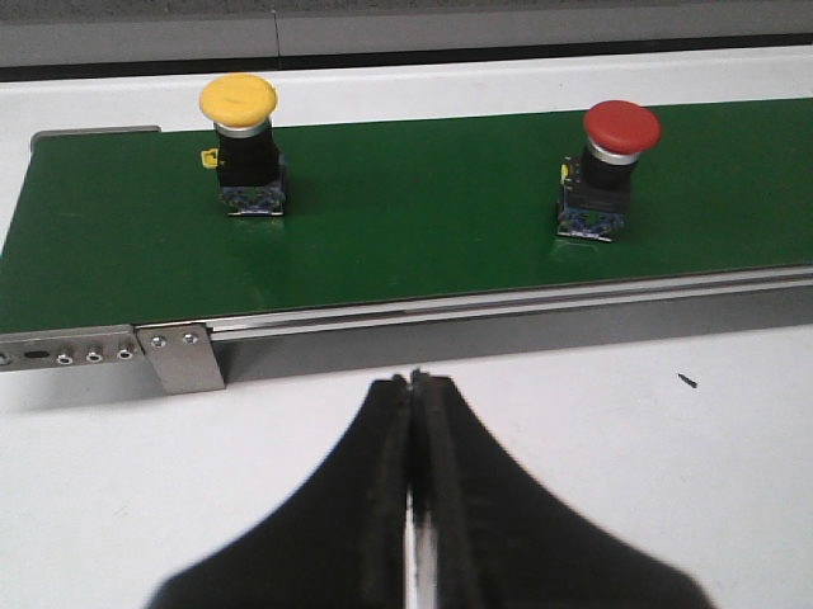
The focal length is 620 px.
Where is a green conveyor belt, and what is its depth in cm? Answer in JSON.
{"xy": [410, 208], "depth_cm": 37.9}
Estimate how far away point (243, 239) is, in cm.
35.5
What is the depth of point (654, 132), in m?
0.334
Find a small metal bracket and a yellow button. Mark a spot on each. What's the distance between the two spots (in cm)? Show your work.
Small metal bracket: at (179, 352), depth ≈ 33.5 cm
Yellow button: at (238, 100), depth ≈ 32.1 cm
Difference in the image plane ≈ 13.5 cm
Depth difference = 33.5 - 32.1 = 1.4 cm
Distance = √(difference in the image plane² + depth difference²) = √(13.5² + 1.4²) = 13.6 cm
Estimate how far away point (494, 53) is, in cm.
60.6
